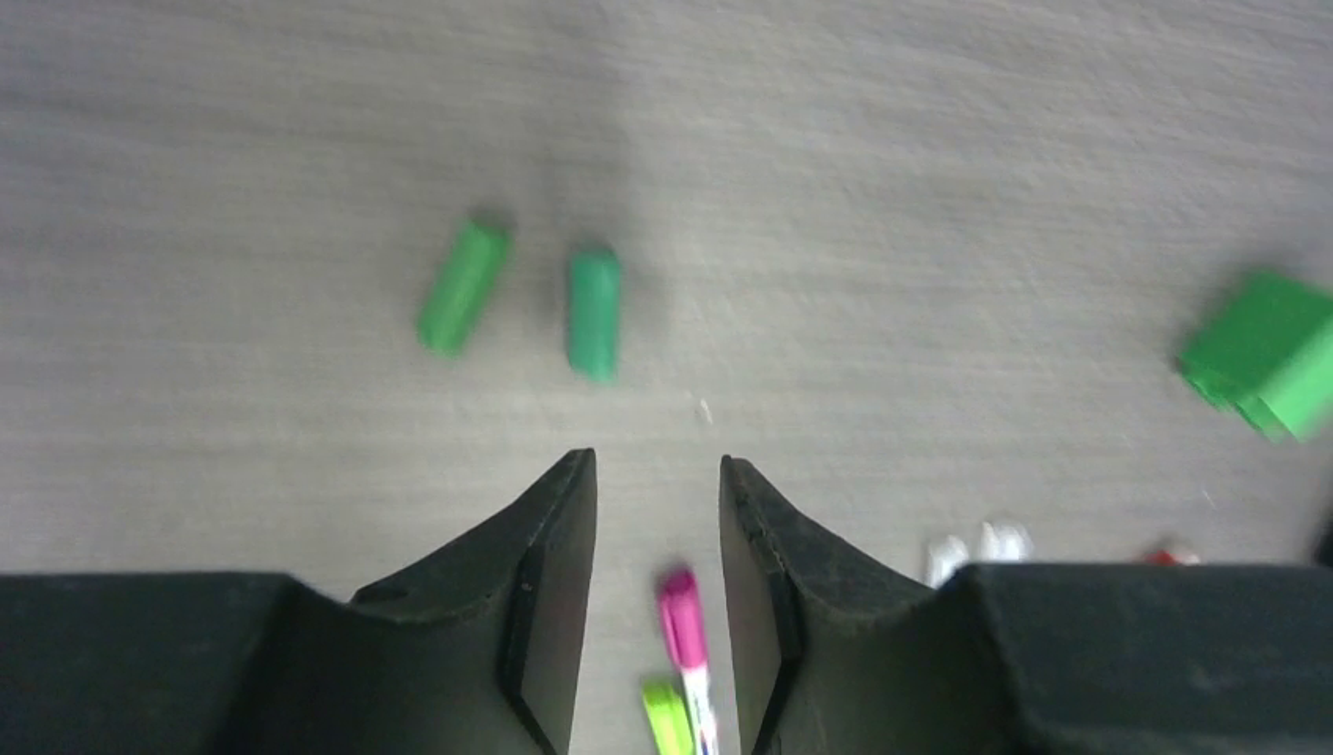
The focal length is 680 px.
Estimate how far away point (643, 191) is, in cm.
16.4
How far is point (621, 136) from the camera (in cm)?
15.7
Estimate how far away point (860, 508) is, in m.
0.24
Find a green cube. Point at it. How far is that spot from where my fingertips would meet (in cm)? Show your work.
Where the fingertips would meet: at (654, 463), depth ≈ 14.9 cm
Green cube: at (1266, 354), depth ≈ 21.7 cm
Ahead = object depth - fingertip depth = 21.7 - 14.9 = 6.8 cm
Right of the fingertips ≈ 19.6 cm
Down from the fingertips ≈ -2.7 cm
Straight-line distance = sqrt(ahead^2 + right^2 + down^2) = sqrt(6.8^2 + 19.6^2 + (-2.7)^2) = 20.9 cm
